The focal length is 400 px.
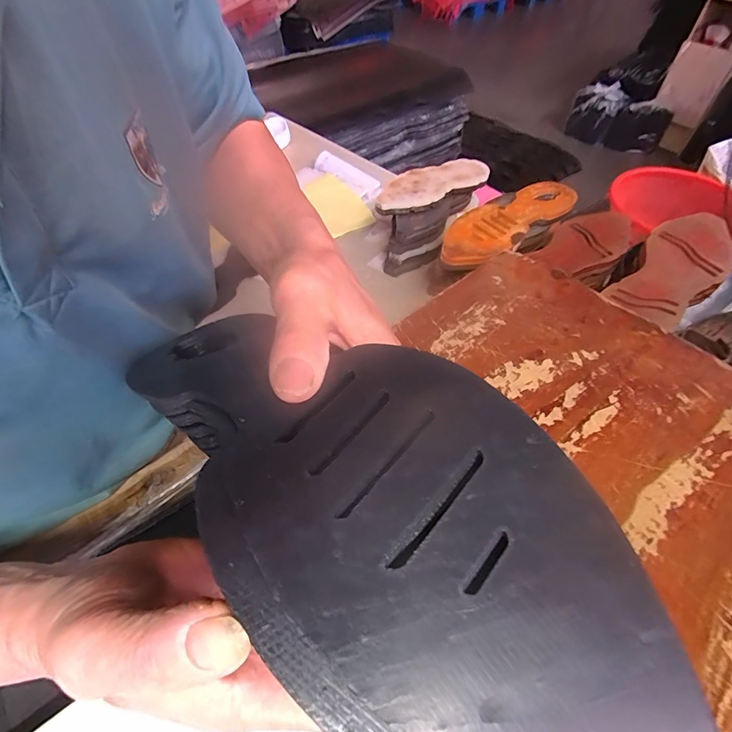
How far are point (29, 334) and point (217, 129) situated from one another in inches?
8.18

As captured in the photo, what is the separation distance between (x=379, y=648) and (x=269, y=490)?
0.053 metres

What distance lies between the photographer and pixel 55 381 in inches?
8.47

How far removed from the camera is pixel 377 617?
0.340 feet

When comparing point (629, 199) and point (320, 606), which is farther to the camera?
point (629, 199)

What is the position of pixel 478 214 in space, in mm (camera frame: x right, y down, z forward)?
(177, -237, 652)

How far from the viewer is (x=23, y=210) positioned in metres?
0.169

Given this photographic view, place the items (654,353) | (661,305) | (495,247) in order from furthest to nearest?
(495,247), (661,305), (654,353)

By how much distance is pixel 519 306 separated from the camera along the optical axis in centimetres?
44.7

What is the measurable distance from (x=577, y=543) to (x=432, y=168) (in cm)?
81.1

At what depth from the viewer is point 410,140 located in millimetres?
1602

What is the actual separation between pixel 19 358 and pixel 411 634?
20.8 cm

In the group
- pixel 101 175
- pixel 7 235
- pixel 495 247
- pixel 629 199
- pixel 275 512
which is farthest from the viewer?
pixel 629 199

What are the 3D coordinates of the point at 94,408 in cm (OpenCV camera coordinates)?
(-17.4, 2.7, 25.4)

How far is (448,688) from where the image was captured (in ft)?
0.321

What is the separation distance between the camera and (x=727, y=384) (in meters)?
0.375

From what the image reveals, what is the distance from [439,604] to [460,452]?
0.046 m

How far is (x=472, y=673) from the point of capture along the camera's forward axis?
0.100m

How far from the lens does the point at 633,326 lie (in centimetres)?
42.0

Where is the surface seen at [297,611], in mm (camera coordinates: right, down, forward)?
(-18, 64, 103)

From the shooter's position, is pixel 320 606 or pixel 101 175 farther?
pixel 101 175

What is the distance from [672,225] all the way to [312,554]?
28.75 inches

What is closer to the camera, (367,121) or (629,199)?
(629,199)
